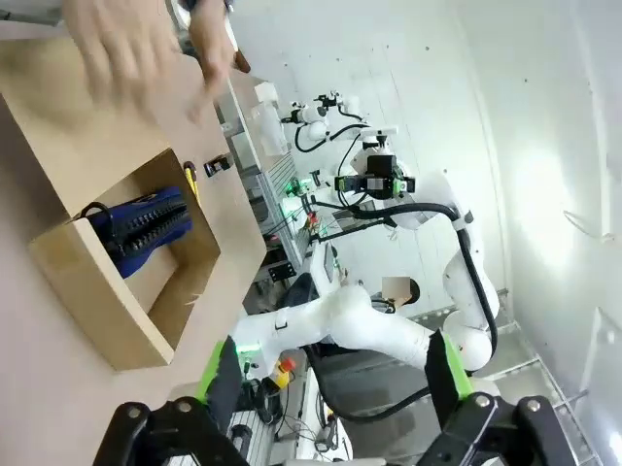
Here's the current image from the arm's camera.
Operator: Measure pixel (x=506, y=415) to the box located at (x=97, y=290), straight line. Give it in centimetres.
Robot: 33.3 centimetres
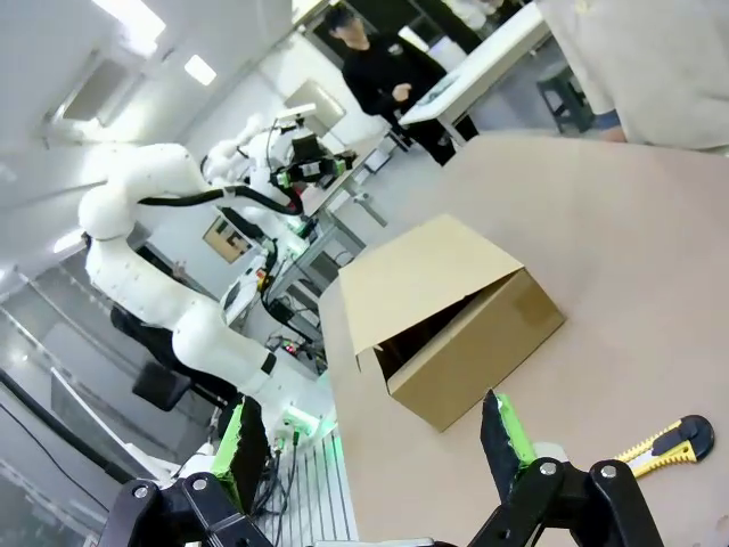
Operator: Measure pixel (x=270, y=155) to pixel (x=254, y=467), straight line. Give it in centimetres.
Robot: 76.3 centimetres
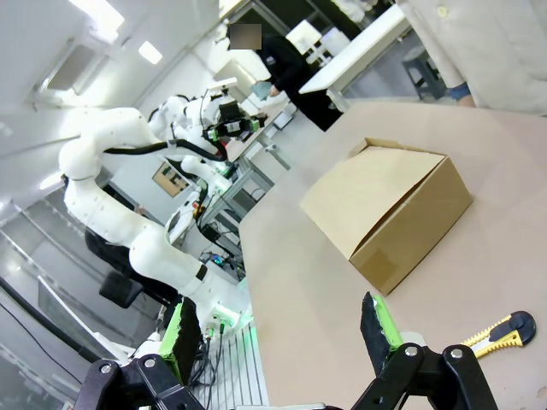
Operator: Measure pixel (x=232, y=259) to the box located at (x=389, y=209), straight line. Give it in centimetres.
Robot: 241.5 centimetres
